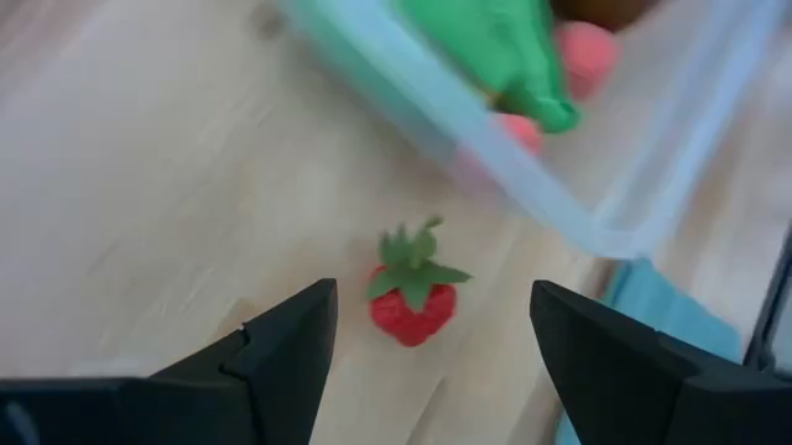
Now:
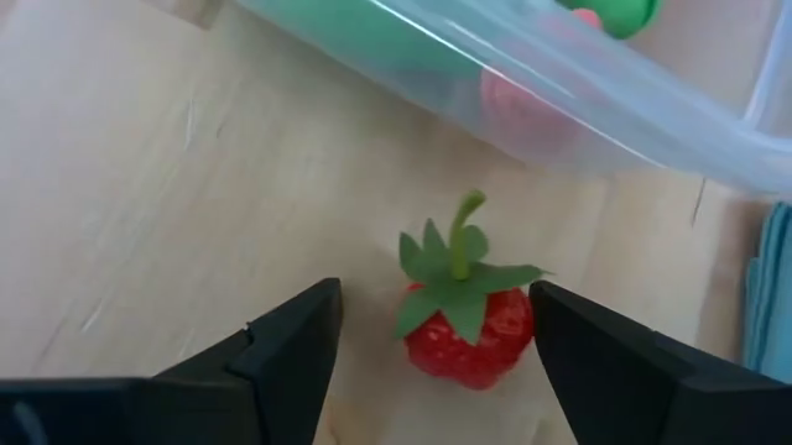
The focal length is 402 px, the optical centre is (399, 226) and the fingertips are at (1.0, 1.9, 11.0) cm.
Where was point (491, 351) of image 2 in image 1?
[426, 320]
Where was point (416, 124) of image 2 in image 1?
[402, 151]
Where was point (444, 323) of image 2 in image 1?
[399, 296]
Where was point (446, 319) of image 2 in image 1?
[401, 294]
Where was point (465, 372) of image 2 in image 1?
[405, 332]
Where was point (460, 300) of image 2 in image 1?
[413, 284]
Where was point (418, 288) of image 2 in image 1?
[384, 270]
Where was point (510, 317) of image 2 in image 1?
[443, 300]
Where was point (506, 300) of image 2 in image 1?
[443, 290]
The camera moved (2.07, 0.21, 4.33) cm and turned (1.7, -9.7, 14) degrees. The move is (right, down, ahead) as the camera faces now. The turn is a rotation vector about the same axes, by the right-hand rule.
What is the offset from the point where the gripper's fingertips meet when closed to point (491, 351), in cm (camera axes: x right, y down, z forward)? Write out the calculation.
In image 1: (426, 320)
Lens distortion: small
Without the rotation = (426, 320) rotated by (-1.7, 9.7, -14) degrees = (520, 318)
Disparity in y = 318 - 351 = -33 px
Pixels from centre = 318 - 226 = 92 px
Depth = (focal length × move down - pixels from centre × move ahead) / disparity = (402 × 0.21 - 92 × 4.33) / (-33) = (84.42 - 398.36) / (-33) = -313.94 / (-33) = 9.5 cm
Right of the camera = (x - centre x) × depth / focal length = (491 - 399) × 9.5 / 402 = 2.2 cm
Down from the camera = (y - centre y) × depth / focal length = (351 - 226) × 9.5 / 402 = 3.0 cm
From the fingertips = (right, down, depth) - fingertips = (2.2, 3.0, 9.5) - (1.0, 1.9, 11.0) = (1.2, 1.1, -1.5) cm
Would the fingertips close on that exact spot? yes
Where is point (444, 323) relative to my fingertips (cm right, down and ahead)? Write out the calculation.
In image 1: (399, 296)
Lens distortion: small
Without the rotation = (399, 296) rotated by (-1.7, 9.7, -14) degrees = (486, 299)
Disparity in x = 486 - 444 = 42 px
Pixels from centre = 486 - 399 = 87 px
Depth = (focal length × move right - pixels from centre × move ahead) / disparity = (402 × 2.07 - 87 × 4.33) / 42 = (832.14 - 376.71) / 42 = 455.43 / 42 = 10.8 cm
Right of the camera = (x - centre x) × depth / focal length = (444 - 399) × 10.8 / 402 = 1.2 cm
Down from the camera = (y - centre y) × depth / focal length = (323 - 226) × 10.8 / 402 = 2.6 cm
From the fingertips = (right, down, depth) - fingertips = (1.2, 2.6, 10.8) - (1.0, 1.9, 11.0) = (0.2, 0.7, -0.2) cm
Would the fingertips close on that exact spot? yes
